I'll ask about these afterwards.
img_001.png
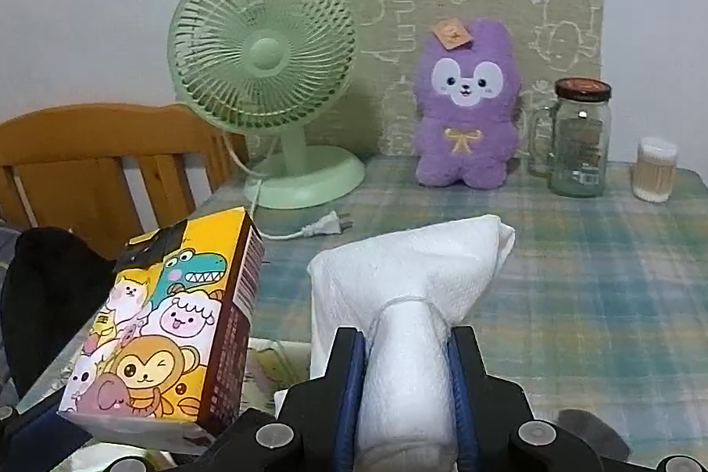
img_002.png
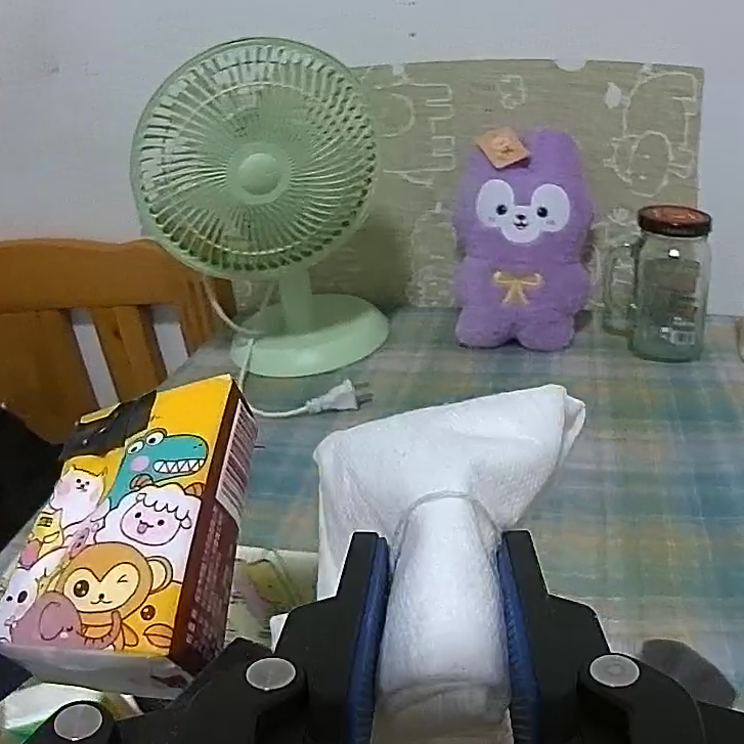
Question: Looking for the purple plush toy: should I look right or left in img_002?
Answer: right

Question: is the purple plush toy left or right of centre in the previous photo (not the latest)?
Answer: right

